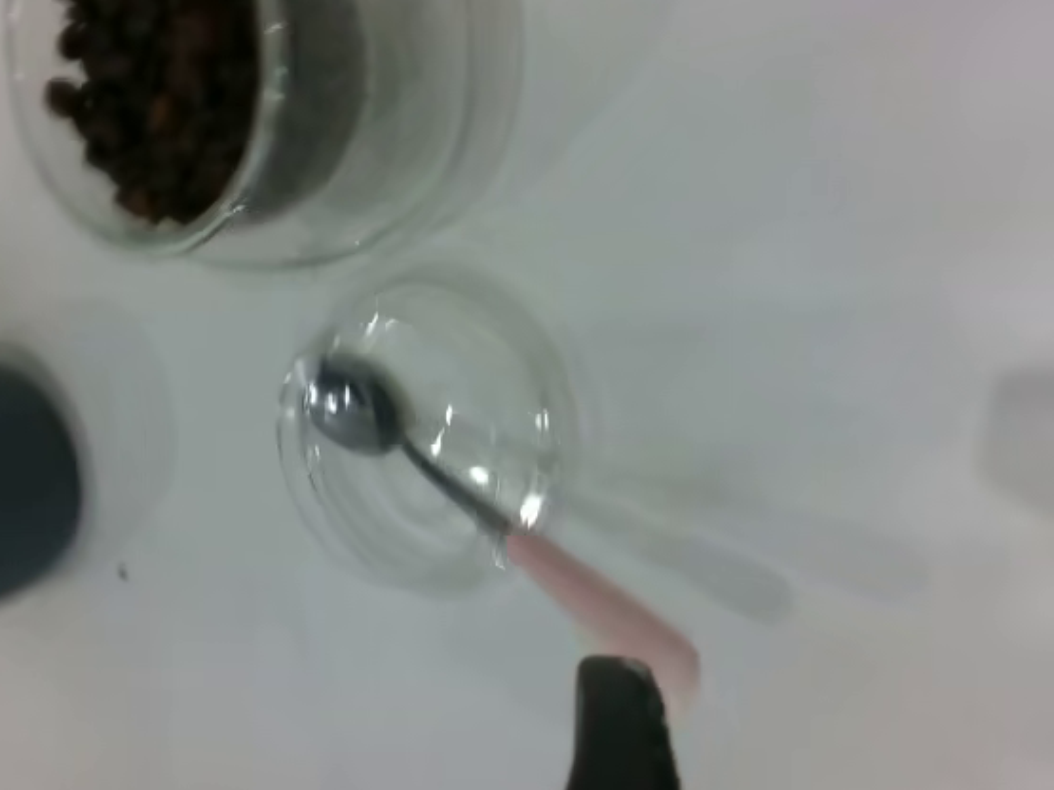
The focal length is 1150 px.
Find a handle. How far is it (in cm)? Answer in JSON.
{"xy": [625, 627], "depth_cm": 29.4}
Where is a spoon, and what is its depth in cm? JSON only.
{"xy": [356, 405], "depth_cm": 33.0}
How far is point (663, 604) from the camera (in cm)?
28.7
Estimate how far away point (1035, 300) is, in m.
0.224
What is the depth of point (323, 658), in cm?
35.9
